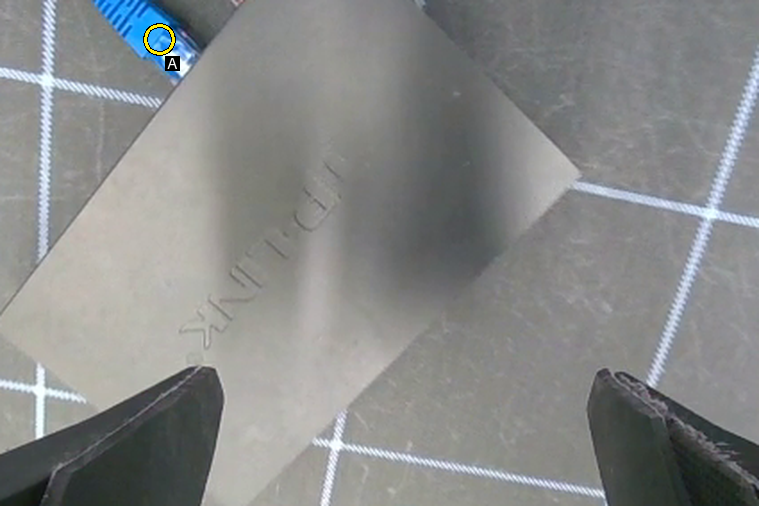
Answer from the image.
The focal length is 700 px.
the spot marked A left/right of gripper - Left
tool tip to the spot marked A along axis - 9.9 centimetres
